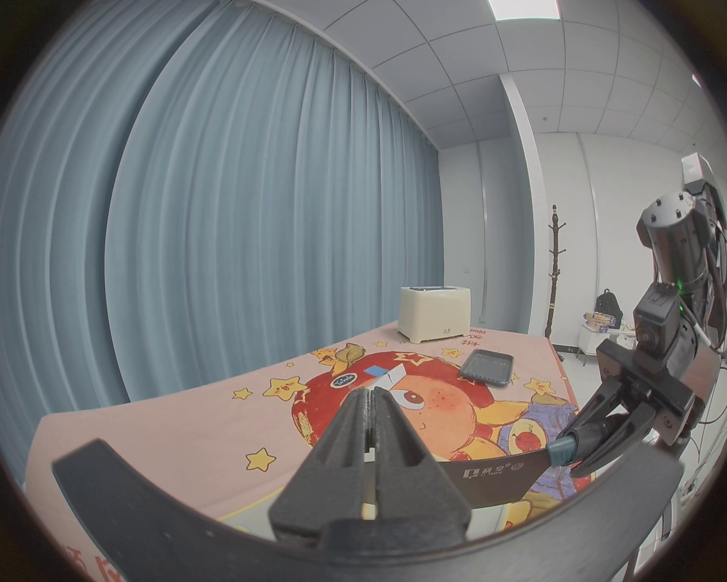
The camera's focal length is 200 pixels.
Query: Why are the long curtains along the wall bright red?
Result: The long curtains are not red; they are a greyish blue.
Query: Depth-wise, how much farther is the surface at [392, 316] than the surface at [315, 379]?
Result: 136.2 cm
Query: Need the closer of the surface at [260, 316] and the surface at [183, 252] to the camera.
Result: the surface at [183, 252]
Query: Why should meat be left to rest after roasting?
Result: Resting lets the juices settle back through the meat so it stays moist when cut.
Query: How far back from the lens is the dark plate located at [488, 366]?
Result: 38.7 cm
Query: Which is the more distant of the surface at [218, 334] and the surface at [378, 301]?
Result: the surface at [378, 301]
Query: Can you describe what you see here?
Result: My gripper is over a table with a colourful cartoon cloth, a cream appliance and a dark tray, while another robot arm on the right holds a dark blade, with blue-grey curtains behind.
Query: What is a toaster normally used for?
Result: Browning slices of bread.
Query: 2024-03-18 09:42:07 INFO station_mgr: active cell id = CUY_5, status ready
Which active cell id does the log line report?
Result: The log line reports the active cell id as CUY_5.
